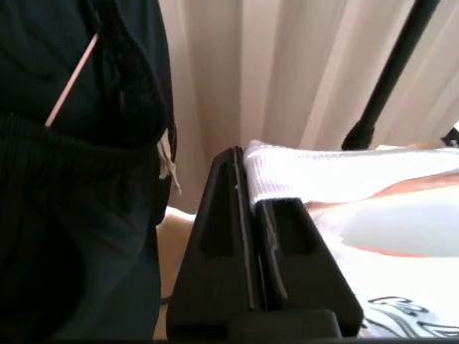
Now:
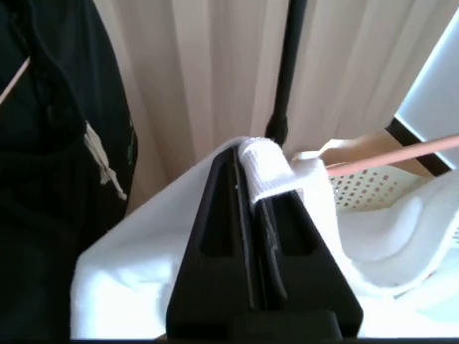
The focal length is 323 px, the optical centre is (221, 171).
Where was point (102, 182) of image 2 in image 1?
[161, 177]
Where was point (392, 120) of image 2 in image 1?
[450, 131]
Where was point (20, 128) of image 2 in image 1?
[89, 116]
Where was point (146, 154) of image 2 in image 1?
[191, 143]
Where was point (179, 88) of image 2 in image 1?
[235, 78]
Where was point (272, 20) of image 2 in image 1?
[349, 11]
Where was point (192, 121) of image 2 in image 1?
[243, 114]
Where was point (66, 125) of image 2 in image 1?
[140, 117]
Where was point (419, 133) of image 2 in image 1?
out of view
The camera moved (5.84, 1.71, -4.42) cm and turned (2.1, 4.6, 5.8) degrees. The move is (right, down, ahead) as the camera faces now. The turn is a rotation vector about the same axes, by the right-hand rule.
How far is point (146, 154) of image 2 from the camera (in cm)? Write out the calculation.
Same point in image 1: (191, 143)
Lens distortion: small
Without the rotation = (191, 143) rotated by (-2.1, -4.6, -5.8) degrees = (163, 159)
Parallax in x = 163 - 146 = 17 px
Pixels from centre = 163 - 221 = -58 px
Depth = (focal length * move right - pixels from centre * move ahead) / parallax = (323 * 5.84 - (-58) * (-4.42)) / 17 = (1886.32 - 256.36) / 17 = 1629.96 / 17 = 95.9 cm
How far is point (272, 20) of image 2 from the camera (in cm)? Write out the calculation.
Same point in image 1: (349, 11)
Lens distortion: small
Without the rotation = (349, 11) rotated by (-2.1, -4.6, -5.8) degrees = (303, 19)
Parallax in x = 303 - 272 = 31 px
Pixels from centre = 303 - 221 = 82 px
Depth = (focal length * move right - pixels from centre * move ahead) / parallax = (323 * 5.84 - 82 * (-4.42)) / 31 = (1886.32 - (-362.44)) / 31 = 2248.76 / 31 = 72.5 cm
